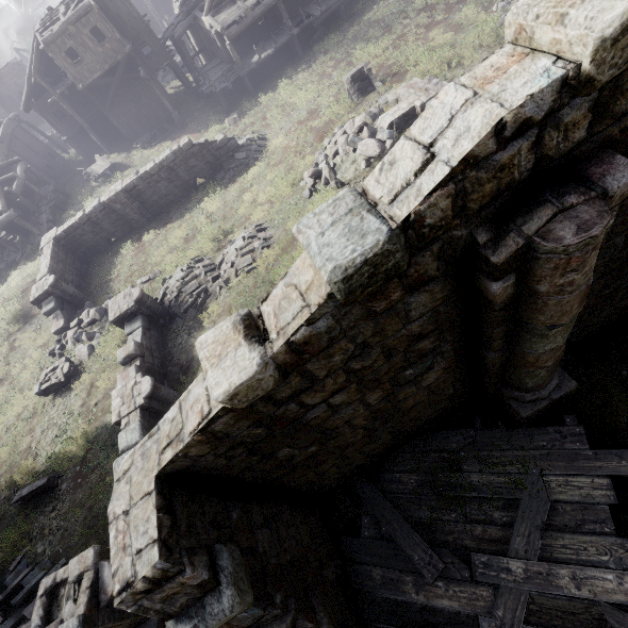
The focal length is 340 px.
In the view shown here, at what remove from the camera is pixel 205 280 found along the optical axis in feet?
49.7

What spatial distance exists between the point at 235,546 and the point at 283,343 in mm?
2841

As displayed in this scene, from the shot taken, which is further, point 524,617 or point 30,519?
point 30,519

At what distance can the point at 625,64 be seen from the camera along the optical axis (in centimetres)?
227

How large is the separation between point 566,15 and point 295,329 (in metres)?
2.77

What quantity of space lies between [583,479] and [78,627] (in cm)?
869

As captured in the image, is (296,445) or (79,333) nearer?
(296,445)

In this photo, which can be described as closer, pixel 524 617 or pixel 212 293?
pixel 524 617

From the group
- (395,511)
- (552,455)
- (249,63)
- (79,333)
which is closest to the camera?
(552,455)

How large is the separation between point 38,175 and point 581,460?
38.7m

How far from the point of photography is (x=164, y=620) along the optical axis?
356 cm

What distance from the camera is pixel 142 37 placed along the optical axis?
27882 millimetres

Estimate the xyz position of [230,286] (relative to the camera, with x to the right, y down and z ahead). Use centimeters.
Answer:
(-338, -108, 1379)

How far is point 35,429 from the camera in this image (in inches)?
552

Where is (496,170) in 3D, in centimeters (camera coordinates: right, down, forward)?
(137, -107, 257)

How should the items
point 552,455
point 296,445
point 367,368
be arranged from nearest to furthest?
point 367,368 → point 296,445 → point 552,455

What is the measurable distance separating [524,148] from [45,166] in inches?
1724

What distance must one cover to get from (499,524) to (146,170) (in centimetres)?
2243

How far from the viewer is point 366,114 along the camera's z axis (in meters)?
13.8

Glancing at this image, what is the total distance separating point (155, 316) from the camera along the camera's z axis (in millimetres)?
14422

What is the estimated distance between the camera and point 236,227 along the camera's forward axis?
1703 centimetres

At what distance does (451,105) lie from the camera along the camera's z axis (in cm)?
253

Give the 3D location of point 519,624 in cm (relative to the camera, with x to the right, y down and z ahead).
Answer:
(293, 443, 478)
